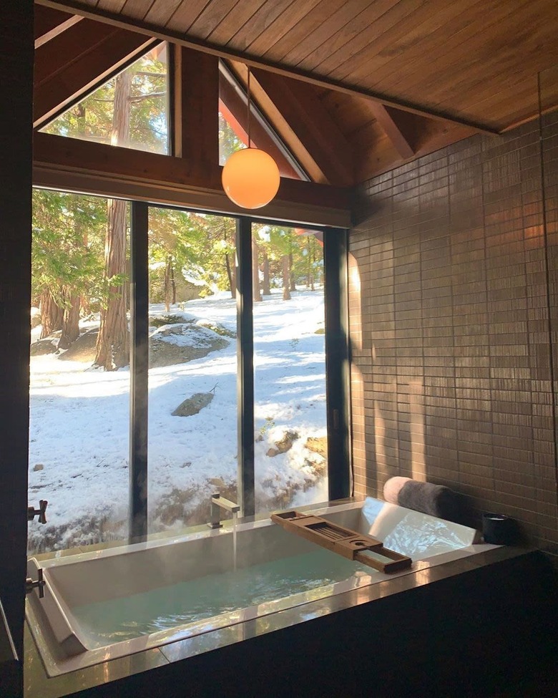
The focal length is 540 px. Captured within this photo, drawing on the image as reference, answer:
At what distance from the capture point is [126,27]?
1818 millimetres

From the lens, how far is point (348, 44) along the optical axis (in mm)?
1938

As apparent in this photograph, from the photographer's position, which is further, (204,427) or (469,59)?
(204,427)

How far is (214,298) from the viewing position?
3.53m

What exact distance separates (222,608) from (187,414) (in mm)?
1183

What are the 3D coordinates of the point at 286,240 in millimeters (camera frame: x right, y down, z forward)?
(54, -773, 3895)

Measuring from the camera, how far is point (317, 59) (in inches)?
80.3

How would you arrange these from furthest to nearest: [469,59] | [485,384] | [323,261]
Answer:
[323,261], [485,384], [469,59]

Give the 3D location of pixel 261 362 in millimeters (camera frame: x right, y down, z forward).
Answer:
(-120, 93, 3732)

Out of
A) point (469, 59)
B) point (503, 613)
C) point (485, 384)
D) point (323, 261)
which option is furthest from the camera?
point (323, 261)

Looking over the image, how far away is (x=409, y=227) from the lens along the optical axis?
11.7ft

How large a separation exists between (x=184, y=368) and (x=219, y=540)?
106 cm

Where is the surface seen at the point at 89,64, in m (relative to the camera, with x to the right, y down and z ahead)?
(-1.05, -1.58, 3.01)

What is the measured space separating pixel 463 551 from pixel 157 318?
213cm

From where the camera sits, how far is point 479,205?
3.07m

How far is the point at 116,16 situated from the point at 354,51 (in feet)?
2.73

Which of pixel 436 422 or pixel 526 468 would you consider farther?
pixel 436 422

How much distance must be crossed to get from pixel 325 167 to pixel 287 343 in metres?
1.30

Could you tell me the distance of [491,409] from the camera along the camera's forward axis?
2975 mm

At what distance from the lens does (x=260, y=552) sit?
3074mm

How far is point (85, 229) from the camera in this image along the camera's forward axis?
3.06 metres

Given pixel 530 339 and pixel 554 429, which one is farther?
pixel 530 339

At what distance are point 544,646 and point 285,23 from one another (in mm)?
2863
